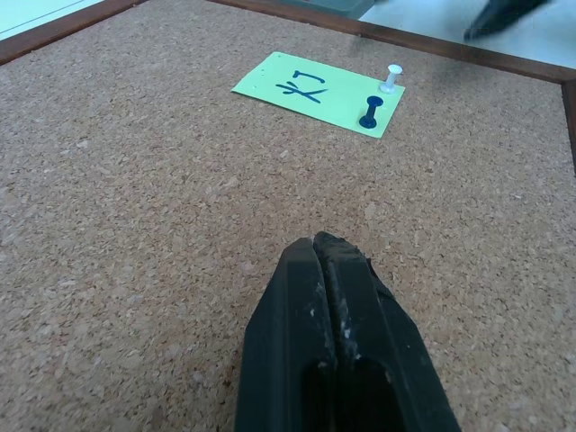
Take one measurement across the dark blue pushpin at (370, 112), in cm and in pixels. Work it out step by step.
Physical size ~ 1.4 cm
Edges: (366, 128), (376, 96)
Size in the image = sqrt((376 - 366)**2 + (128 - 96)**2) = 34 px
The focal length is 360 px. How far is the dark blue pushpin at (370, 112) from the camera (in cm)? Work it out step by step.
Distance from the camera = focal length * physical size / size in the image = 360 * 1.4 / 34 = 14.8 cm
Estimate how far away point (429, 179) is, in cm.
13.3
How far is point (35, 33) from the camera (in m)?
0.187
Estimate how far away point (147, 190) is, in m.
0.119
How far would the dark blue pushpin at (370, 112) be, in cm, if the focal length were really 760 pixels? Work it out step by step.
Distance from the camera = focal length * physical size / size in the image = 760 * 1.4 / 34 = 31.3 cm
